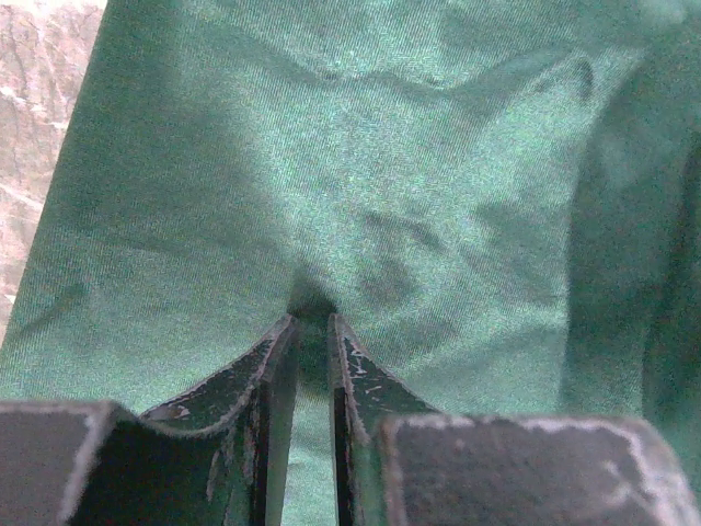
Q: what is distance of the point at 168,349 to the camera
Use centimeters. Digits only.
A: 15.1
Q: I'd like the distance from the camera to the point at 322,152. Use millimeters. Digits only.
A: 138
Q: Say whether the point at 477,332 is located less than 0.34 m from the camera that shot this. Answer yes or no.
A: yes
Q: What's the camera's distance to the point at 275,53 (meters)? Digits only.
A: 0.129
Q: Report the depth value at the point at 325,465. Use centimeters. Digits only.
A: 16.5
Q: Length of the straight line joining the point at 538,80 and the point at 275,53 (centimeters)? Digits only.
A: 7.5
